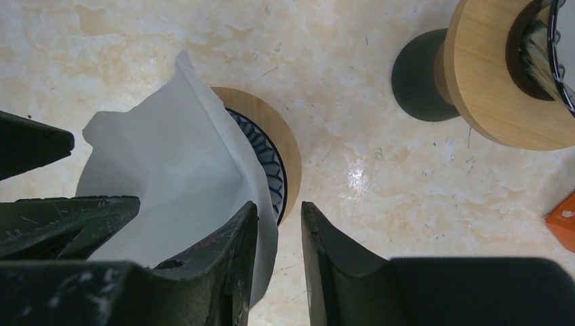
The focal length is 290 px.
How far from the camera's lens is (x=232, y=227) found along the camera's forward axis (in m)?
0.104

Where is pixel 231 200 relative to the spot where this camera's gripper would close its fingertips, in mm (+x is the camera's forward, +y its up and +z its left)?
(7, 2, 26)

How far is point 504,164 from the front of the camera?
1.064 ft

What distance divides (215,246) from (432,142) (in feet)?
0.979

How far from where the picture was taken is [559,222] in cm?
31.8

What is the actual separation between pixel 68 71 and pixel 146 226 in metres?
0.248

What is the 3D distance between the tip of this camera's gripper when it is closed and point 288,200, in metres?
0.066

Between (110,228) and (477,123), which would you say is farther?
(477,123)

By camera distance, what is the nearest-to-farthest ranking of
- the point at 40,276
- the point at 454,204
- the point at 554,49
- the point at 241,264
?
the point at 40,276, the point at 241,264, the point at 554,49, the point at 454,204

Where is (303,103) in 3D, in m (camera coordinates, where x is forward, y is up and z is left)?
(0.311, 0.065, -0.017)

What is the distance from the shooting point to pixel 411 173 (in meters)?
0.325

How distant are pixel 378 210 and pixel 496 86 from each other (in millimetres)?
190

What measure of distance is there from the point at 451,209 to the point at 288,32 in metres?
0.265

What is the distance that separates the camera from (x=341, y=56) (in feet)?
0.994

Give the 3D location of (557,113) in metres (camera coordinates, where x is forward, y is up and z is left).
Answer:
(0.173, 0.030, -0.160)

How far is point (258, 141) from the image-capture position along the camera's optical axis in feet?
0.524

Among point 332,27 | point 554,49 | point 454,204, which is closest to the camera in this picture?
point 554,49

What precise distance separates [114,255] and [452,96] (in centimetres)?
21.5

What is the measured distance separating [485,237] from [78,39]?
0.495m

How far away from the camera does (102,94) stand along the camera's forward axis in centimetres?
30.6

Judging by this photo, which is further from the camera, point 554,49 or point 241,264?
point 554,49

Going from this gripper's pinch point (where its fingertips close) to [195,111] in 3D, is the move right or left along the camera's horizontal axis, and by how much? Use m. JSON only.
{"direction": "left", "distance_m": 0.041}

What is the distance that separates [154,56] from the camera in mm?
300

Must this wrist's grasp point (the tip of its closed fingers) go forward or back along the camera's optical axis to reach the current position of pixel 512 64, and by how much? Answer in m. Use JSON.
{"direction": "forward", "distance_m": 0.018}

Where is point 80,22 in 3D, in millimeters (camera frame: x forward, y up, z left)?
(294, 145, 210)

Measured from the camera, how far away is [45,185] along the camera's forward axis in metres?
0.322

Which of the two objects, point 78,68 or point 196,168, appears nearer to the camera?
point 196,168
